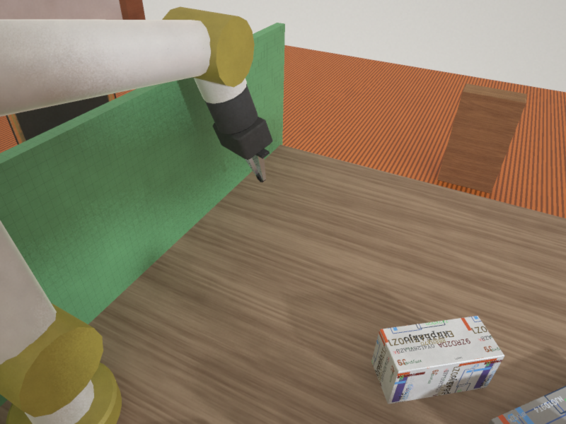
farther from viewpoint pixel (377, 189) vs pixel (39, 204): Pixel (377, 189).
pixel (48, 416) to the box near (435, 358) dist: 444 millimetres.
the box near (435, 358) range from camera: 515 millimetres.
lens-to-pixel (444, 304) distance: 677 millimetres.
farther object (pixel (113, 63) | pixel (50, 56)): Pixel (113, 63).
camera range to pixel (82, 89): 381 millimetres.
